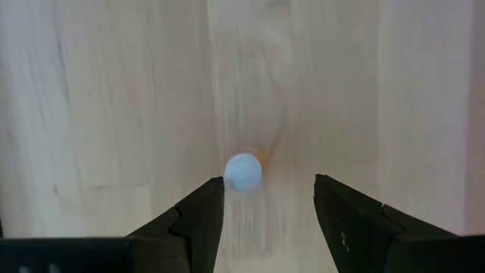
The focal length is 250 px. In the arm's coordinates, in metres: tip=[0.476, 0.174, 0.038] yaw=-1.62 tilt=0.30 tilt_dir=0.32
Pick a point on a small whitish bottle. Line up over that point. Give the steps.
Small whitish bottle: at (243, 172)
Spot straight below the gripper: (268, 165)
Error right in the picture ≈ -0.010 m
Error up in the picture ≈ 0.004 m
Picture right, in the arm's axes = (cos(yaw), sin(yaw)) = (cos(-1.62), sin(-1.62)) = (-0.049, -0.999)
Picture up, in the arm's axes = (-sin(yaw), cos(yaw)) = (0.999, -0.049)
Move = error right * picture right + error up * picture up = -0.010 * (-0.049, -0.999) + 0.004 * (0.999, -0.049) = (0.004, 0.010) m
Target = tip + move = (0.476, 0.174) + (0.004, 0.010) = (0.480, 0.184) m
Distance to move = sqrt(0.004^2 + 0.010^2) = 0.011 m
Lined up before moving (within 0.02 m)? 0.011 < 0.02, so yes
